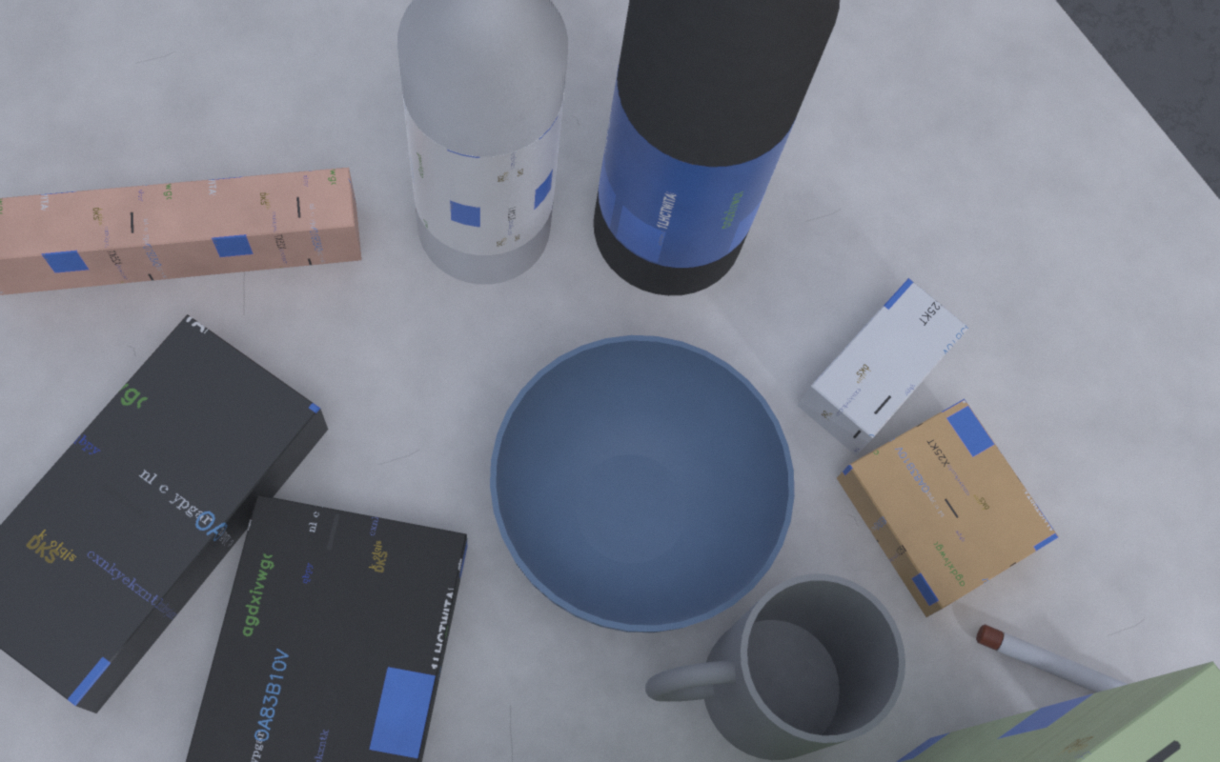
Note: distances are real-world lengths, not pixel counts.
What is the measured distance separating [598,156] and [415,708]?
335mm

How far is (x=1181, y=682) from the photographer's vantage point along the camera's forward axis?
433mm

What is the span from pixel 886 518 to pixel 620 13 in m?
0.350

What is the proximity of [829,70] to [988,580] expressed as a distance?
0.322 meters

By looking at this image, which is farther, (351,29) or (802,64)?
(351,29)

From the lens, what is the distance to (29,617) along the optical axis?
657mm

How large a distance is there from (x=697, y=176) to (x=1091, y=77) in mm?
345

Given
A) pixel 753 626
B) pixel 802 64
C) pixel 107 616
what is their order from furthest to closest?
1. pixel 753 626
2. pixel 107 616
3. pixel 802 64

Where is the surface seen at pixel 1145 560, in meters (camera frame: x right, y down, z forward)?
(0.294, 0.099, 0.754)

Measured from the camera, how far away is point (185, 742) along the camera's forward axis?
68.1cm

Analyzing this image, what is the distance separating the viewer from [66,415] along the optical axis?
730mm

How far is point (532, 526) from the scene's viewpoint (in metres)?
0.711

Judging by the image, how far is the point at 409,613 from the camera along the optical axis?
68.1cm

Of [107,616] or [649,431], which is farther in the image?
[649,431]

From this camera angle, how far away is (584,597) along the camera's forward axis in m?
0.697

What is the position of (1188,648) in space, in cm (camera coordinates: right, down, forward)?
(31.1, 14.4, 74.0)

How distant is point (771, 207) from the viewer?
0.806 meters

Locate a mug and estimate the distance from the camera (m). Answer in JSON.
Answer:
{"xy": [798, 670], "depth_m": 0.714}
